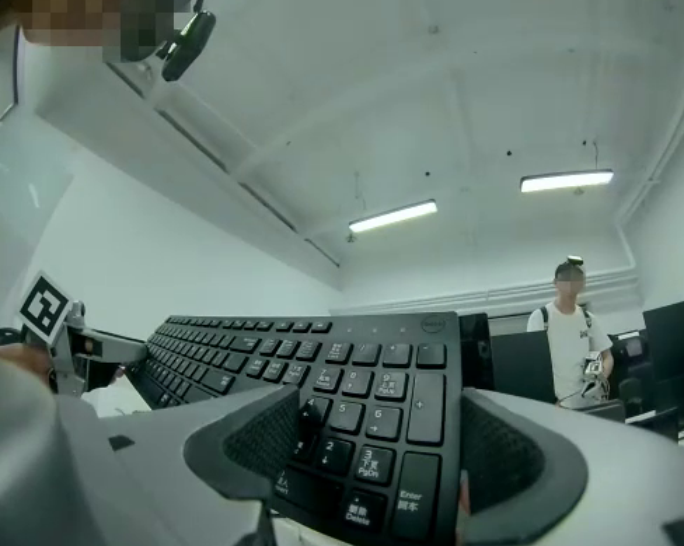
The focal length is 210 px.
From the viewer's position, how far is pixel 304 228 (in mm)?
3887

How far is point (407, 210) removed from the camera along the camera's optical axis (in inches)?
96.26

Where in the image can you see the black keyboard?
[279,342]

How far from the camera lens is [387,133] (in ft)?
7.224

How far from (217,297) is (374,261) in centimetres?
291.7

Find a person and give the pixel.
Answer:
[571,328]

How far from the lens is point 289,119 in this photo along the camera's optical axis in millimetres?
2170

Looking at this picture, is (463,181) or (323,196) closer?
(463,181)

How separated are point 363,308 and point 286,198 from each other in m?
2.342

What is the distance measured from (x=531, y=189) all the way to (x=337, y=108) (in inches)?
88.14

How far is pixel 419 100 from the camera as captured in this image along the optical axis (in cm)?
177.1

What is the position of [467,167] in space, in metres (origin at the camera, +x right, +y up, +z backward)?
(1.563, 1.403, -2.287)

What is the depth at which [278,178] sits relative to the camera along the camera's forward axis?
120.17 inches

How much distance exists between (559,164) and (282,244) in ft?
14.191

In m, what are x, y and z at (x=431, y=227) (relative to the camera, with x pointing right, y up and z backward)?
(1.499, 0.799, -3.376)

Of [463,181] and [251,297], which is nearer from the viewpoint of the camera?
[463,181]

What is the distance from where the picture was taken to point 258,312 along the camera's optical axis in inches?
111.10

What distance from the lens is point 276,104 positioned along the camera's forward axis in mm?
2010

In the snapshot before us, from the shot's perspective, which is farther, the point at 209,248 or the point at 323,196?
the point at 323,196
